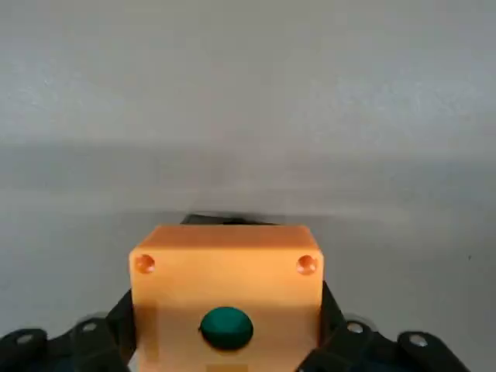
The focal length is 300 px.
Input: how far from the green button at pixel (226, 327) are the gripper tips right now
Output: I estimate 3.5 centimeters.
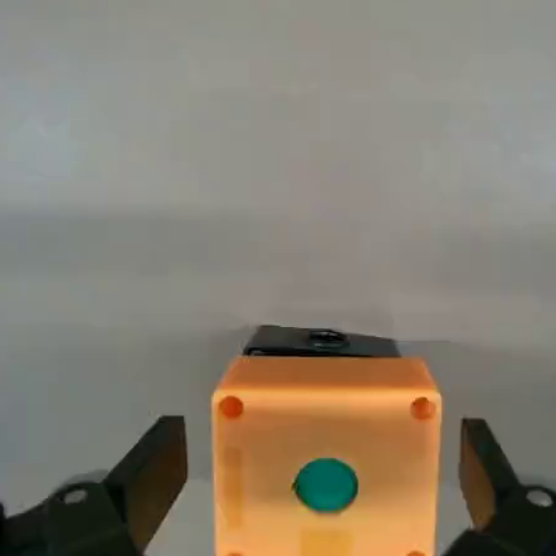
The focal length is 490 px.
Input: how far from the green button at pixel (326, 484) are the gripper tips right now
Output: I estimate 2.1 centimeters.
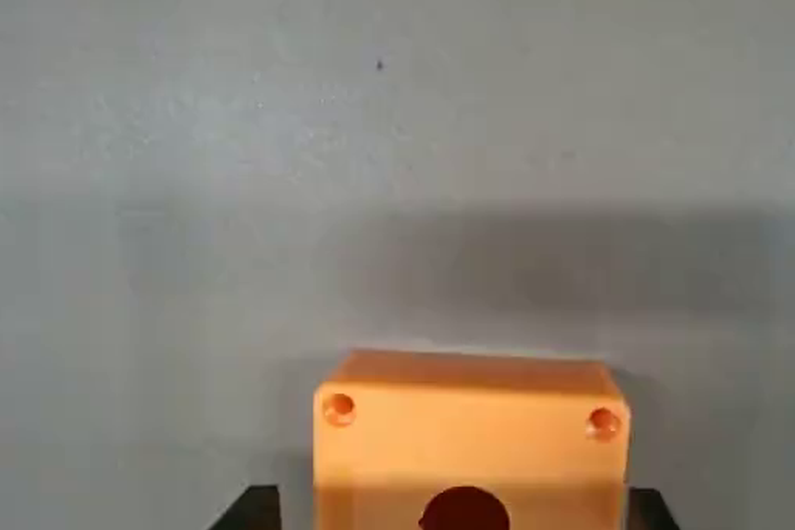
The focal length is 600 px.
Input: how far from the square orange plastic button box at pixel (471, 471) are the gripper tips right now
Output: I estimate 1.3 centimeters.
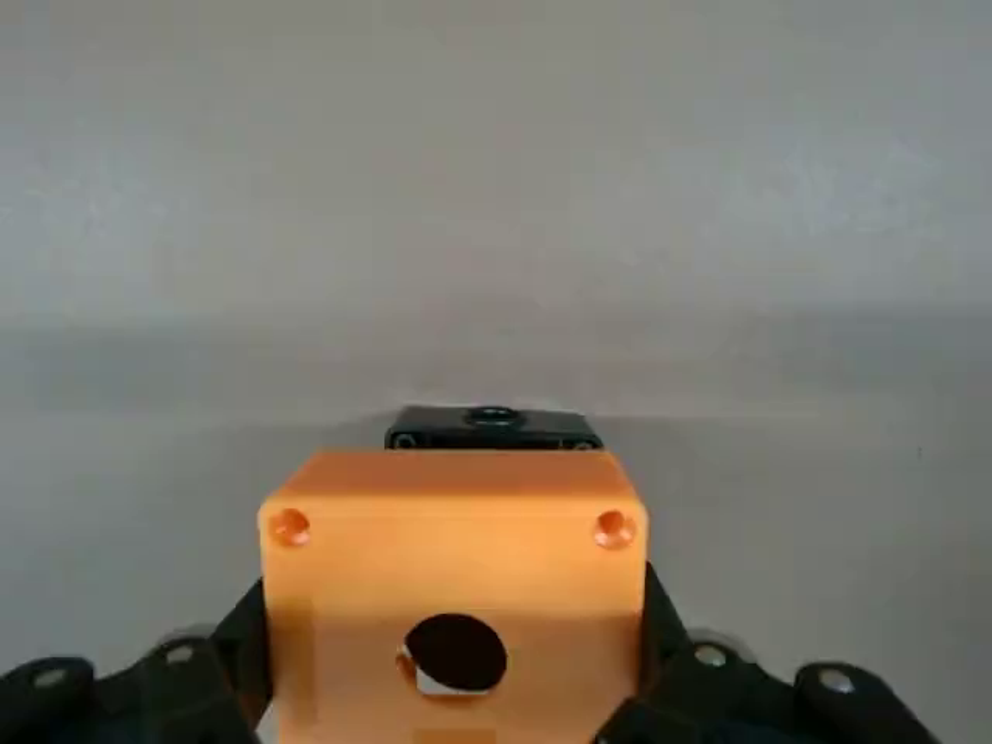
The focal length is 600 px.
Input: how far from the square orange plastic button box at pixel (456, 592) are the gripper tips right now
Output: I estimate 4.0 centimeters.
